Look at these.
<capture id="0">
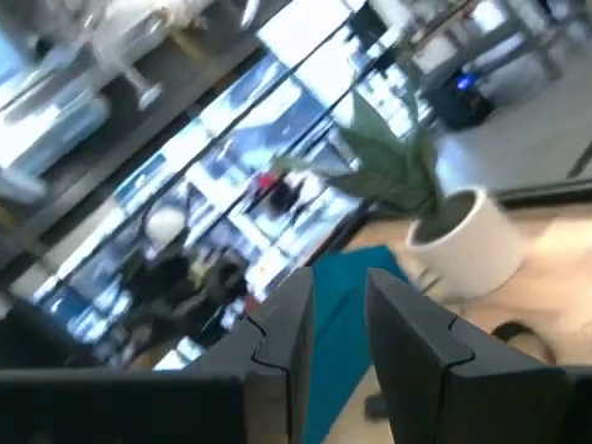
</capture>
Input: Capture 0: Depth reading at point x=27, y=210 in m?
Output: 3.00 m
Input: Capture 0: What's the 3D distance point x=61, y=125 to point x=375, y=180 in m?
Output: 3.23 m
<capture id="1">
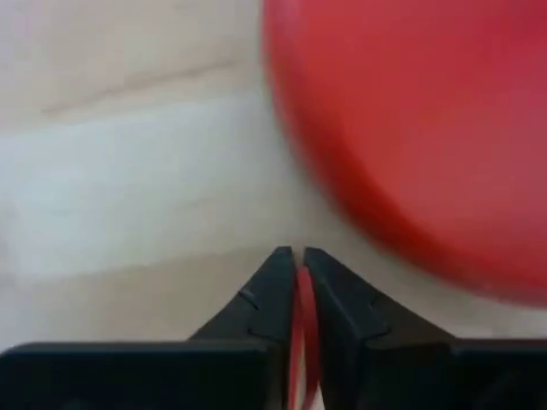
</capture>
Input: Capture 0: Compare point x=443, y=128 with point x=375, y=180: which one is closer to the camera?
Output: Point x=375, y=180
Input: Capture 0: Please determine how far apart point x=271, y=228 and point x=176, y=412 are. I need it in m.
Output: 3.41 m
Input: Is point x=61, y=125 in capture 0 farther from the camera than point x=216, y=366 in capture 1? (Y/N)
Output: Y
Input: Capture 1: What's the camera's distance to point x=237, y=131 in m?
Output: 0.11 m
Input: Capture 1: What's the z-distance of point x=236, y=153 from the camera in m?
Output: 0.11 m
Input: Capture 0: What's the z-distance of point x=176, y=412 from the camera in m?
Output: 0.04 m
